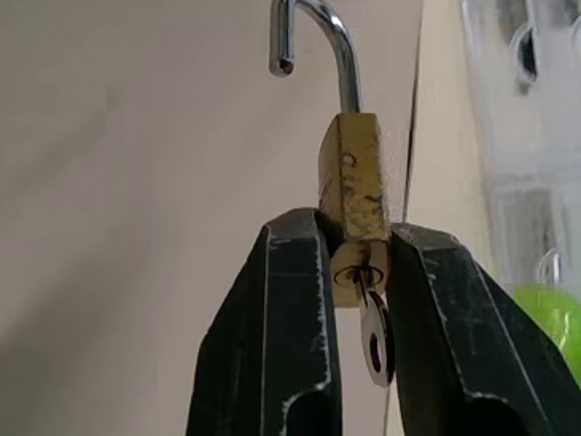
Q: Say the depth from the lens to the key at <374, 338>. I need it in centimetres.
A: 9.6 centimetres
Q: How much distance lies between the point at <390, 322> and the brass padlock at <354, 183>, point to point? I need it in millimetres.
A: 22 millimetres
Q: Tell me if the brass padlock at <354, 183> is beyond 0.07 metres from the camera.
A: yes
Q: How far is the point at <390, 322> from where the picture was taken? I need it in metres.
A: 0.089 metres
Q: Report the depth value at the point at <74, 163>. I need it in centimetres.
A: 13.2 centimetres
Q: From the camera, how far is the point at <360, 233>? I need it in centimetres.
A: 9.1 centimetres
